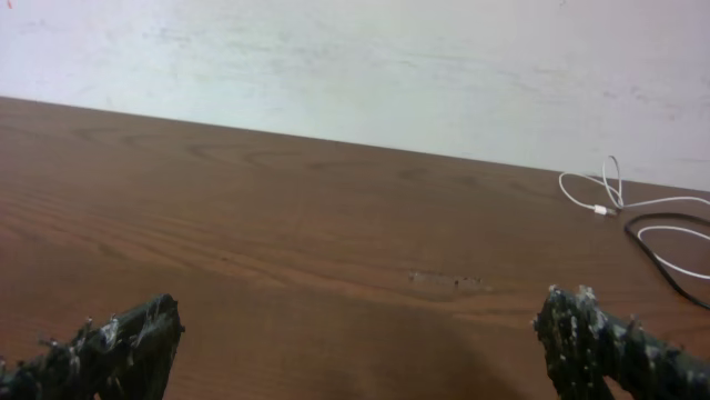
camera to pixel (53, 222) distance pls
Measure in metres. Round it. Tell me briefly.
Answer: The camera sees pixel (53, 222) at a depth of 0.39 m.
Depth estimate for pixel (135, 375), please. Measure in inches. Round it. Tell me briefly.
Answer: Pixel (135, 375) appears at a camera distance of 3 in.
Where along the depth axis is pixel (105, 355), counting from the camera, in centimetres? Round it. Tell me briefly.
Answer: The depth of pixel (105, 355) is 7 cm.
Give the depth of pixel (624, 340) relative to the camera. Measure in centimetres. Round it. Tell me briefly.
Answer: Along the camera's viewing axis, pixel (624, 340) is 7 cm out.
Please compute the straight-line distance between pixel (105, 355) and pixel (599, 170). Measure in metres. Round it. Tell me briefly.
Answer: Measured point to point, pixel (105, 355) and pixel (599, 170) are 0.69 m apart.
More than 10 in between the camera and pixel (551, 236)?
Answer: yes
